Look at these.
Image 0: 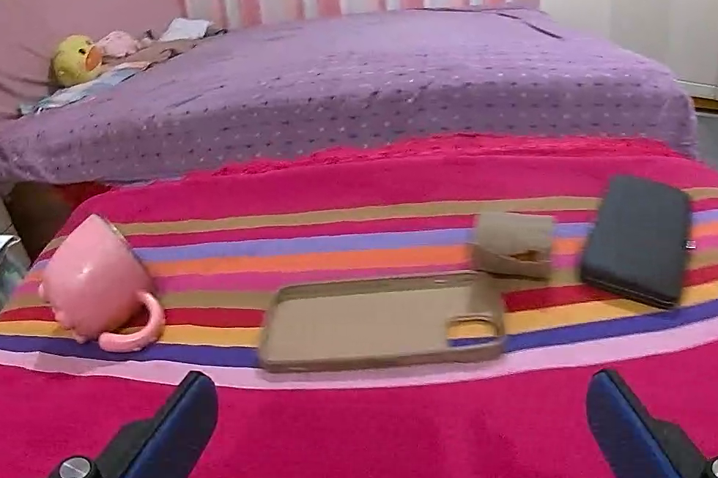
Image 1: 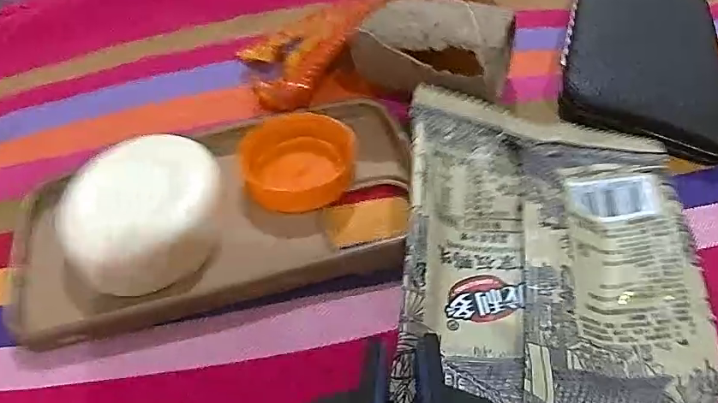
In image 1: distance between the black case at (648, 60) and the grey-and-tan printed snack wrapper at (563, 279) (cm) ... 12.6
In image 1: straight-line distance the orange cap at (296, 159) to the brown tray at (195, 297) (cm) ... 6.0
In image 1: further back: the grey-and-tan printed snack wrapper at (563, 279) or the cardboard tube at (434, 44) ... cardboard tube
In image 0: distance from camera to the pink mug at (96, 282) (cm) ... 24.9
